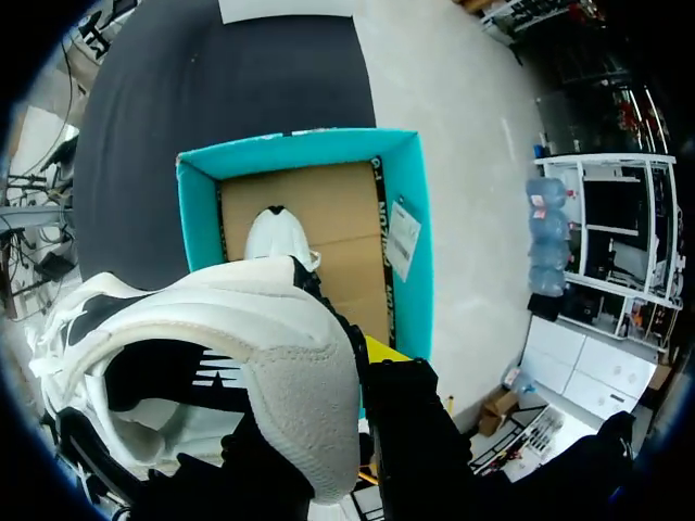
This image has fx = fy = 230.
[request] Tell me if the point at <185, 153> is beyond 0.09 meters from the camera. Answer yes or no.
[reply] Yes.
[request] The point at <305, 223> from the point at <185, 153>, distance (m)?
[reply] Best guess: 0.227 meters.
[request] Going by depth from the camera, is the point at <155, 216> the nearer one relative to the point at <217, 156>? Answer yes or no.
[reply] No.
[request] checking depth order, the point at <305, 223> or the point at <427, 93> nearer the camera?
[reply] The point at <305, 223> is closest.
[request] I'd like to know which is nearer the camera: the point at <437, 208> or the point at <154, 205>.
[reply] That would be the point at <154, 205>.
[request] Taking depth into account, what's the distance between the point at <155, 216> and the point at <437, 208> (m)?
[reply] Somewhere around 1.417 meters.
